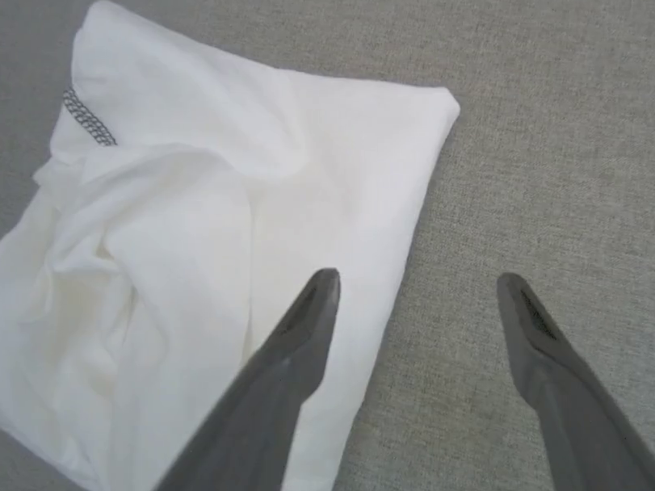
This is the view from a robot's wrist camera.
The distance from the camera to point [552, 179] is 14.7 cm.
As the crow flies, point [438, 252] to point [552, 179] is 5.5 cm.
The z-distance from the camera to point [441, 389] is 14.2 cm.
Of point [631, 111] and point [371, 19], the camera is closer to point [631, 111].
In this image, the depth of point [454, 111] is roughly 16.6 cm.
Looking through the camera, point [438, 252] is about 15.6 cm away.
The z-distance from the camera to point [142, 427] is 15.0 cm.
